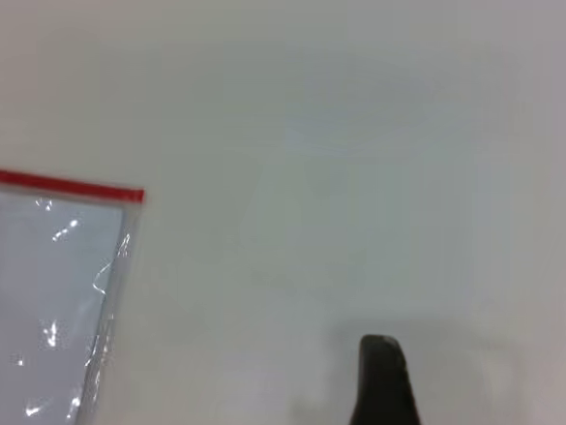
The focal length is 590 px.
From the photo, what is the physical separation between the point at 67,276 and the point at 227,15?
10.27 inches

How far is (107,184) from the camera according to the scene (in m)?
0.472

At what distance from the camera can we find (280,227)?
1.515ft

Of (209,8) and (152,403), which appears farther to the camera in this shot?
(209,8)

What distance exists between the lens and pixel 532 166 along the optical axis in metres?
0.477

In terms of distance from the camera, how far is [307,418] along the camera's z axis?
420 millimetres

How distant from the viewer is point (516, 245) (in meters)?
0.457

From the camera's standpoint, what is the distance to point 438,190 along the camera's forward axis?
471mm

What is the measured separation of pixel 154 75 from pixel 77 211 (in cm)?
13.3

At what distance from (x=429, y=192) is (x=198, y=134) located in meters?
0.193

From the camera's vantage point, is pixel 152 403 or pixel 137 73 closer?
pixel 152 403

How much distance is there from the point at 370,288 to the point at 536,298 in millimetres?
124

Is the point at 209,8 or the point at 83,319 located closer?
the point at 83,319

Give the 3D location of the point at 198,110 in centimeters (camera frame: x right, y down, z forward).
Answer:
(-7.0, -8.5, 49.3)

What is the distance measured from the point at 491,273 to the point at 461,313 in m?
0.040

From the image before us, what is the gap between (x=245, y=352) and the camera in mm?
434

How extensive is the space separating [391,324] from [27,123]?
33.4cm

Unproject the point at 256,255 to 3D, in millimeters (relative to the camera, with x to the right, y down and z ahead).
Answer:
(-20, 33, 455)

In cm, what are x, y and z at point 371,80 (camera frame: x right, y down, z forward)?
(7.4, -11.1, 50.0)

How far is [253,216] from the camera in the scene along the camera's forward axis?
0.465 m

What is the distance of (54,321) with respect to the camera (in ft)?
1.443
